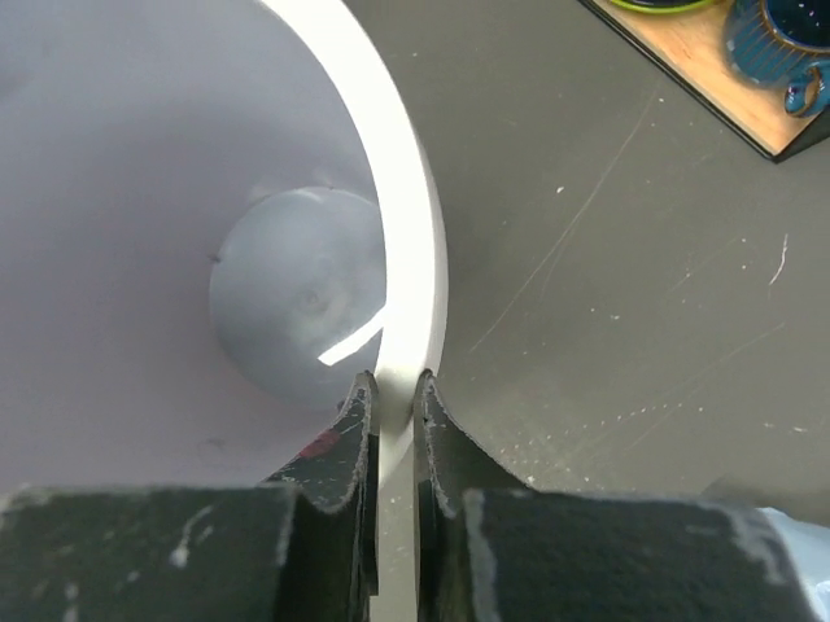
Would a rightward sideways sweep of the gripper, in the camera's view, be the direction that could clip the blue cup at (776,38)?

yes

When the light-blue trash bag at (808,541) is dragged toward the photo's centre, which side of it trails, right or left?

right

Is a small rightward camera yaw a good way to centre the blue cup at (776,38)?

yes

